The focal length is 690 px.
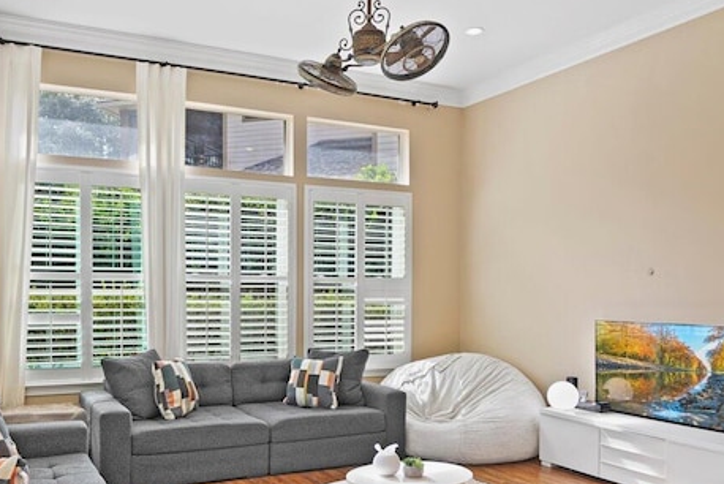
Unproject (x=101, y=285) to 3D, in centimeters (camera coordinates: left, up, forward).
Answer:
(205, -34, 528)

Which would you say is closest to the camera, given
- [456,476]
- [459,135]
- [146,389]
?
[456,476]

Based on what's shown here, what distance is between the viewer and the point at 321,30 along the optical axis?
211 inches

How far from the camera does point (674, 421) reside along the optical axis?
4765 mm

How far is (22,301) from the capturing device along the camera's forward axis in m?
4.88

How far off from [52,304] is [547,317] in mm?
4055

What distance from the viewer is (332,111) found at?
21.1ft

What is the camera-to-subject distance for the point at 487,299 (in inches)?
264

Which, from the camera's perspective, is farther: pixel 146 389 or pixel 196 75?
pixel 196 75

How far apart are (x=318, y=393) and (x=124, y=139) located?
2576mm

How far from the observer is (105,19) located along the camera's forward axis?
5.07 m

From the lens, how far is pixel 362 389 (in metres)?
5.56

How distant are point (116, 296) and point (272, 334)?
140cm

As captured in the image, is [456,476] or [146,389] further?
[146,389]

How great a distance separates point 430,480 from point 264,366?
222 centimetres

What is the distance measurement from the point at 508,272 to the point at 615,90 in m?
1.85

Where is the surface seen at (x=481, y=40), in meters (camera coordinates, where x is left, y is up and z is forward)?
(-0.95, 1.62, 5.67)

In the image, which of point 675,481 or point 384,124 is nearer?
point 675,481

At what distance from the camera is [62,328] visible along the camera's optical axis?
5.12 meters

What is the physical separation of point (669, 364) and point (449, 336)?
2497 mm

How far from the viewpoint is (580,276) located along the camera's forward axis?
5701 millimetres

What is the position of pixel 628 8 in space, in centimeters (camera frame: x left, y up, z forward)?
(-188, 165, 509)

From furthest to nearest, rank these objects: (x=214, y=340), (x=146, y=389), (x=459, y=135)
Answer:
(x=459, y=135) > (x=214, y=340) > (x=146, y=389)
